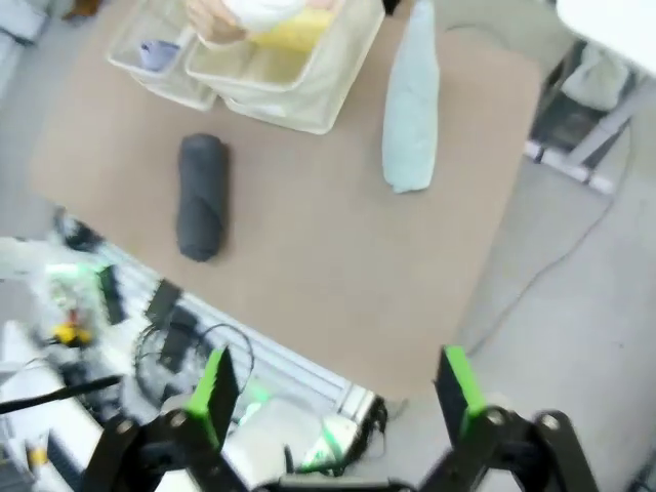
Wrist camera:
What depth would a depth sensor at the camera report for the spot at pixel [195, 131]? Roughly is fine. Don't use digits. Six hundred fifty-three millimetres.
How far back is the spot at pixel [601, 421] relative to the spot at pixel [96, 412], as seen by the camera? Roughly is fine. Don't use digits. Three hundred fifteen millimetres.
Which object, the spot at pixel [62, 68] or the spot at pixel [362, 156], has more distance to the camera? The spot at pixel [62, 68].
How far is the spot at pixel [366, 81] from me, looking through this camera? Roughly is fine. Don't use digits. Five hundred seventy-two millimetres.
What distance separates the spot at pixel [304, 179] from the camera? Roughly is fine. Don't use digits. Five hundred eighty-five millimetres.
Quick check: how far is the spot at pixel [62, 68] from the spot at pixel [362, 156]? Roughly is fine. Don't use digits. Three thousand forty-four millimetres.
